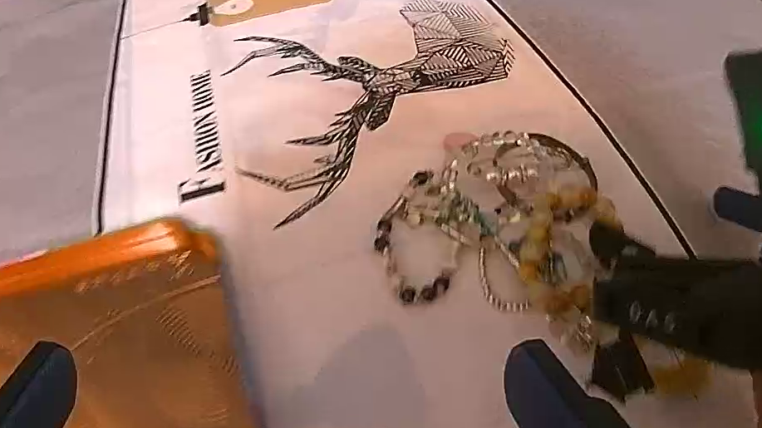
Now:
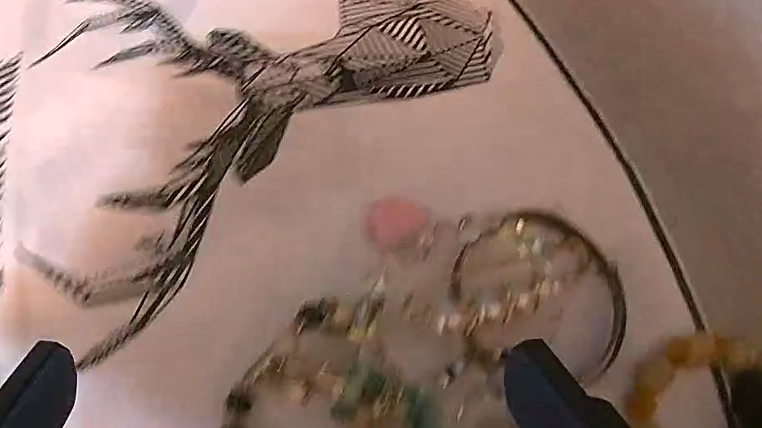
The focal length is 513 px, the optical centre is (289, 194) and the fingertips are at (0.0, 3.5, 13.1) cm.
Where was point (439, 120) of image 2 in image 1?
[480, 97]
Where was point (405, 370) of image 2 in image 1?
[473, 203]
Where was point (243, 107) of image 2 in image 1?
[367, 94]
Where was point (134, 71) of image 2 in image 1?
[295, 78]
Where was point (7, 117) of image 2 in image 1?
[210, 104]
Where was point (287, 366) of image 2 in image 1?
[409, 206]
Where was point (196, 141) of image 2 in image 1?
[341, 112]
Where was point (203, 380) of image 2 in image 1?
[361, 222]
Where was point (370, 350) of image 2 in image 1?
[452, 192]
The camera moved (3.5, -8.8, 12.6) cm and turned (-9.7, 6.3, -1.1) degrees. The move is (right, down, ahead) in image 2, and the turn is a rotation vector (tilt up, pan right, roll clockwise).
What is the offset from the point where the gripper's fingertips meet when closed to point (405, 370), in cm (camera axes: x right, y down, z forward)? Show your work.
Same point in image 1: (473, 203)
Lens distortion: small
Without the rotation = (473, 203) rotated by (9.7, -6.3, 1.1) degrees = (414, 120)
Parallax in y = 120 - 370 = -250 px
Pixels from centre = 120 - 194 = -74 px
Depth = (focal length · move down - pixels from centre · move ahead) / parallax = (513 · (-8.8) - (-74) · 12.6) / (-250) = (-4514.4 - (-932.4)) / (-250) = -3582 / (-250) = 14.3 cm
Right of the camera ≈ 3.4 cm
Down from the camera ≈ 5.2 cm
Offset = (right, down, depth) - fingertips = (3.4, 5.2, 14.3) - (0.0, 3.5, 13.1) = (3.4, 1.7, 1.2) cm
Between the fingers? no
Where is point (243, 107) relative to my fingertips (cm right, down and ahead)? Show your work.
Same point in image 1: (367, 94)
Lens distortion: small
Without the rotation = (367, 94) rotated by (9.7, -6.3, 1.1) degrees = (315, 3)
Parallax in y = 3 - 107 = -104 px
Pixels from centre = 3 - 194 = -191 px
Depth = (focal length · move down - pixels from centre · move ahead) / parallax = (513 · (-8.8) - (-191) · 12.6) / (-104) = (-4514.4 - (-2406.6)) / (-104) = -2107.8 / (-104) = 20.3 cm
Right of the camera = (x - centre x) · depth / focal length = (243 - 289) · 20.3 / 513 = -1.8 cm
Down from the camera = (y - centre y) · depth / focal length = (107 - 194) · 20.3 / 513 = -3.4 cm
Offset = (right, down, depth) - fingertips = (-1.8, -3.4, 20.3) - (0.0, 3.5, 13.1) = (-1.8, -6.9, 7.2) cm
Between the fingers? no
